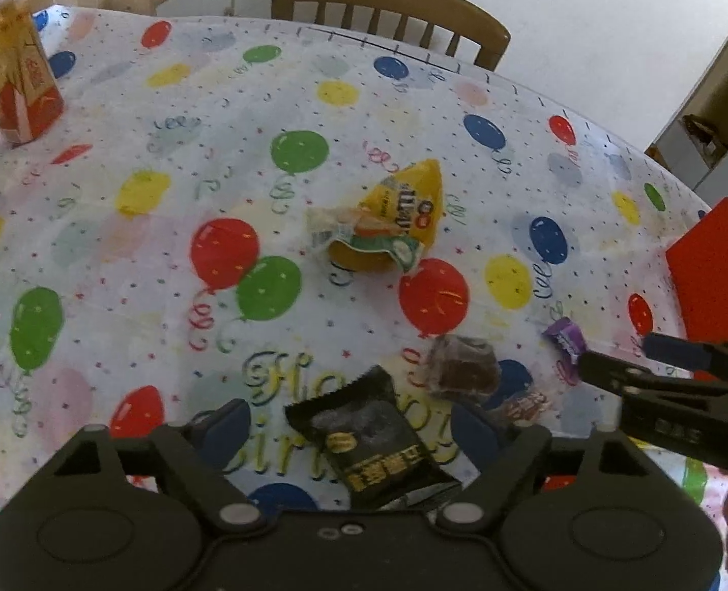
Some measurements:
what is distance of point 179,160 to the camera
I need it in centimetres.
23.8
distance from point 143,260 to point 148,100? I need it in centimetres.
18.8
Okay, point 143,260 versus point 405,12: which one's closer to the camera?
point 143,260
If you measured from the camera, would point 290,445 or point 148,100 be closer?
point 290,445
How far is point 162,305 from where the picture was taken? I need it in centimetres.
18.5
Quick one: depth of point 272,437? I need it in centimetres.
16.7
